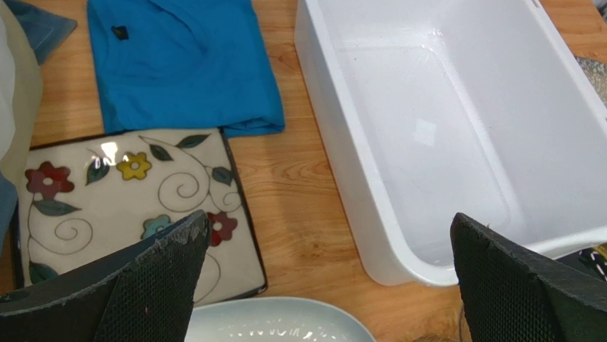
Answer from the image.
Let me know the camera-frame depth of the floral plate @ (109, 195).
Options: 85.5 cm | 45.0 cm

45.0 cm

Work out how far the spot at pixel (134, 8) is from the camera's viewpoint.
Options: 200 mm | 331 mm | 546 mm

546 mm

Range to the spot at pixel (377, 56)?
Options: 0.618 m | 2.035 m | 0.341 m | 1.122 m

0.618 m

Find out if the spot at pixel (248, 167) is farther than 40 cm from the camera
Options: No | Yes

Yes

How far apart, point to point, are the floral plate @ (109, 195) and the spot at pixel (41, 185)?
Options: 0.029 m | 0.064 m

0.064 m

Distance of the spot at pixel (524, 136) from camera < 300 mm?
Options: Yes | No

No

